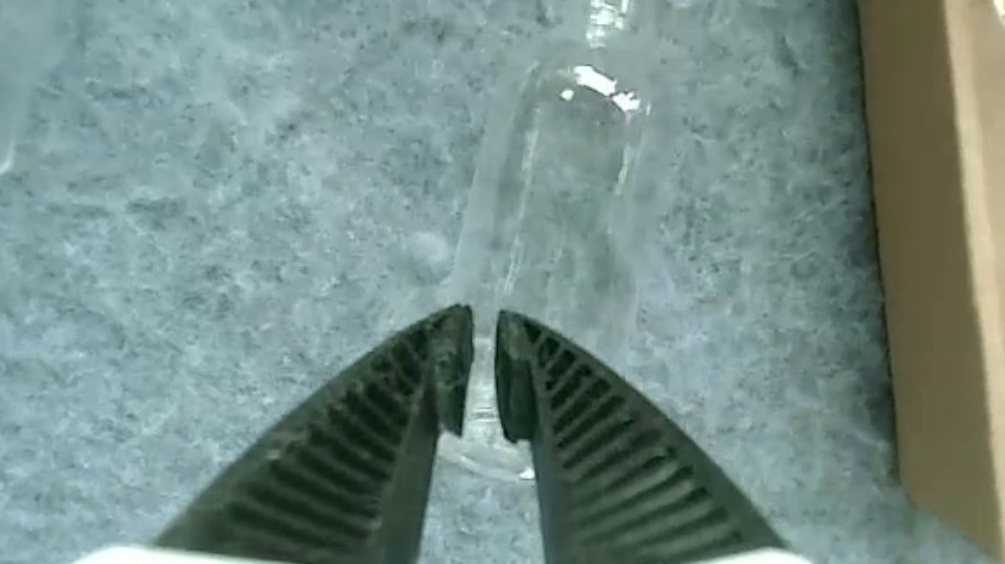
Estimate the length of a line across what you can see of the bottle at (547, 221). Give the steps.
Actual size ~ 4.4 cm
Edges: (465, 215), (640, 229)
Apparent size = sqrt((640 - 465)**2 + (229 - 215)**2) = 176 px
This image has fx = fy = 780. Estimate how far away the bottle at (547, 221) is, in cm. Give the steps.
Depth = focal length * actual size / apparent size = 780 * 4.4 / 176 = 19.5 cm
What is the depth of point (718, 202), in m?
0.200
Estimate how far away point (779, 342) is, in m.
0.201
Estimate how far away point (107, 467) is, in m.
0.189
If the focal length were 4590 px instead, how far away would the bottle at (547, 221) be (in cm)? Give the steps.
Depth = focal length * actual size / apparent size = 4590 * 4.4 / 176 = 114.8 cm
